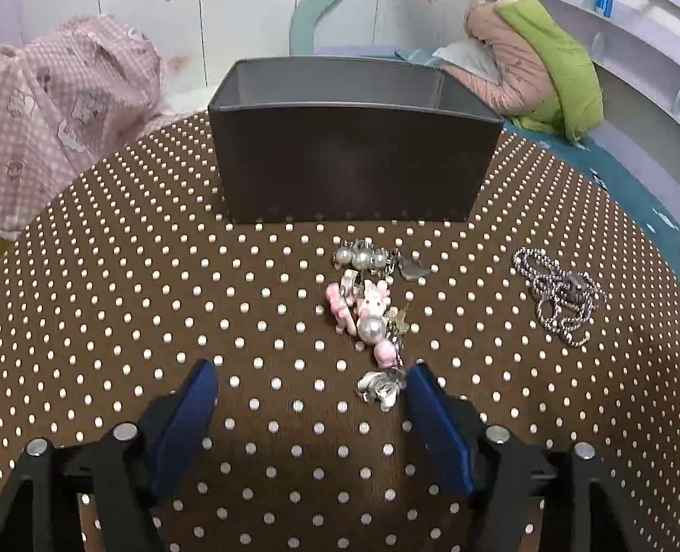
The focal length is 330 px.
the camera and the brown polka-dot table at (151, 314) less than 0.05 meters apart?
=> No.
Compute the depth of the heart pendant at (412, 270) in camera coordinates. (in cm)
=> Depth: 16.1 centimeters.
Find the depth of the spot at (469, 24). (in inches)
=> Depth: 40.9 inches.
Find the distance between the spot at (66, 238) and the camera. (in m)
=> 0.159 meters, roughly.
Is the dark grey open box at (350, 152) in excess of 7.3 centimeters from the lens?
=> Yes.
